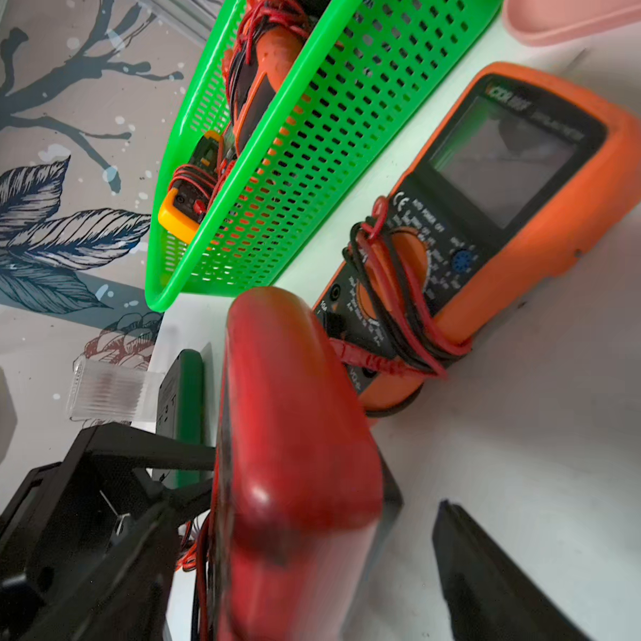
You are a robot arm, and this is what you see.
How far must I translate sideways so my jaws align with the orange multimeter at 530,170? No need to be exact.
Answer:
The arm's lateral step to align the jaws with the orange multimeter at 530,170 is 8 cm right.
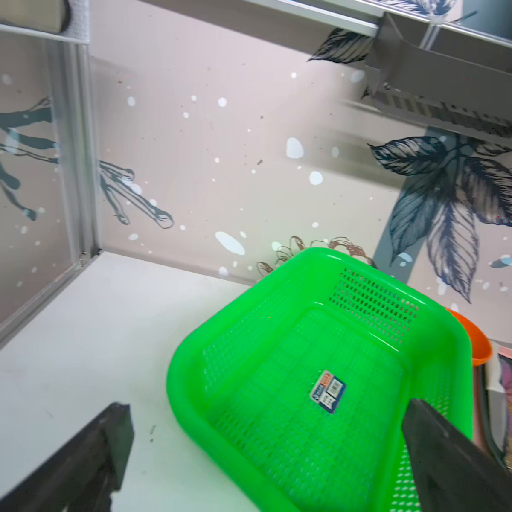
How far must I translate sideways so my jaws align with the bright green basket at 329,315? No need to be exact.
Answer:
The arm's lateral step to align the jaws with the bright green basket at 329,315 is 11 cm right.
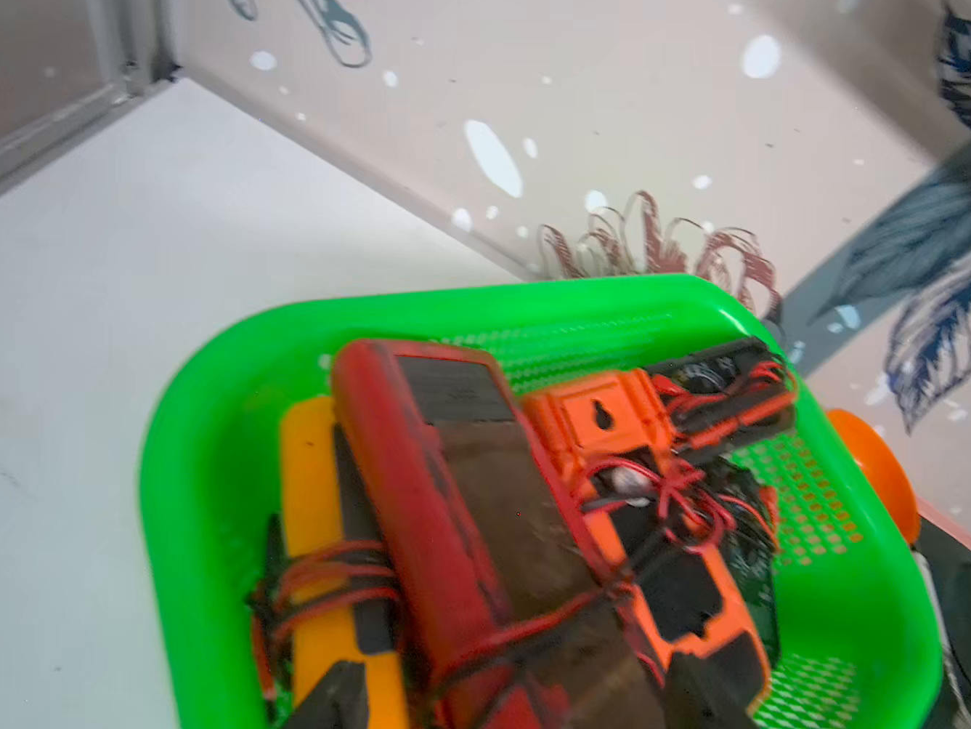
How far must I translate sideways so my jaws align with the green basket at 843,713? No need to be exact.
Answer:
The arm's lateral step to align the jaws with the green basket at 843,713 is 17 cm right.
